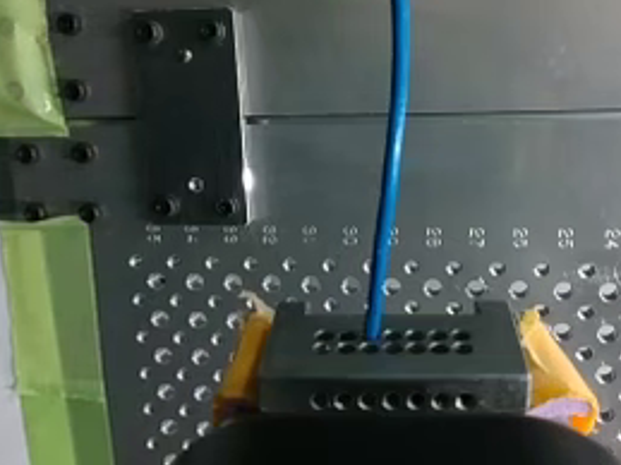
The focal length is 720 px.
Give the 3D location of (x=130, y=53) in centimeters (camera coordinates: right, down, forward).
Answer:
(-8.4, -8.4, 35.0)

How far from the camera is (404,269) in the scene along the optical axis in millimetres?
339

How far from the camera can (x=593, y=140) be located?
0.305m

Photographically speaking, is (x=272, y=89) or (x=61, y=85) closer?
(x=272, y=89)

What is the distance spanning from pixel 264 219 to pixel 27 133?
12.6cm

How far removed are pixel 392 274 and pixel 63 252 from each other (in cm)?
16.9

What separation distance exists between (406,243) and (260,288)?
0.253 feet

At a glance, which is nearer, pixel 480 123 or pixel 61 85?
pixel 480 123

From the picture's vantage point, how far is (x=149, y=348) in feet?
1.257

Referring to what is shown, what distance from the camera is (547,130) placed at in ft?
1.014

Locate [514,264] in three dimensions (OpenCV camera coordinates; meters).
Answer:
(0.094, 0.015, 0.326)

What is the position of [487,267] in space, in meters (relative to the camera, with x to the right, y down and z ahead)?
(0.082, 0.016, 0.329)

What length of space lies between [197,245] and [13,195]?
0.332 feet

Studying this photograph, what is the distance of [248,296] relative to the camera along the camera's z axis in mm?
363

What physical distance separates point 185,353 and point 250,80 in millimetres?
143

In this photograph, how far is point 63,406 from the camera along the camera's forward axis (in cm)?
40.4

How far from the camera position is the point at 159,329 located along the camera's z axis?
0.379 metres

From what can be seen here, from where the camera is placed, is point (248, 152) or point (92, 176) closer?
point (248, 152)

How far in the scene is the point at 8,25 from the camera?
35.8cm

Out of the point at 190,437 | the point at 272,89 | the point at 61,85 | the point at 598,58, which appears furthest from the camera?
the point at 190,437

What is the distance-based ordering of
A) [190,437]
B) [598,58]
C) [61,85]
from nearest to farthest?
[598,58], [61,85], [190,437]

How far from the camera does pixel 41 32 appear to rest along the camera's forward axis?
0.357 m

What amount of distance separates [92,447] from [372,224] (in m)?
0.201
